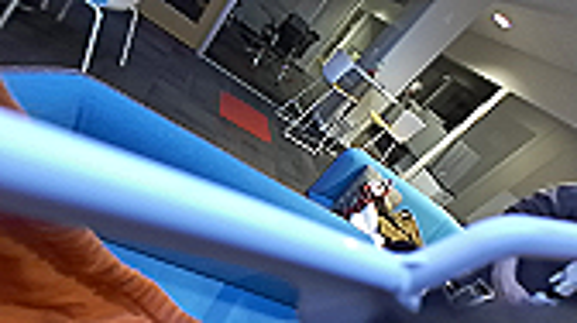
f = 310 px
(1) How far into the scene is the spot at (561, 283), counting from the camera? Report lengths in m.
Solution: It's roughly 0.743 meters from the lens.
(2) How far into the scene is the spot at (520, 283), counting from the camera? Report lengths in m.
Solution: It's roughly 0.915 meters from the lens.
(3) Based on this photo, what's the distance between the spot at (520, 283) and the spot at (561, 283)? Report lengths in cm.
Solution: Looks like 18.6 centimeters.
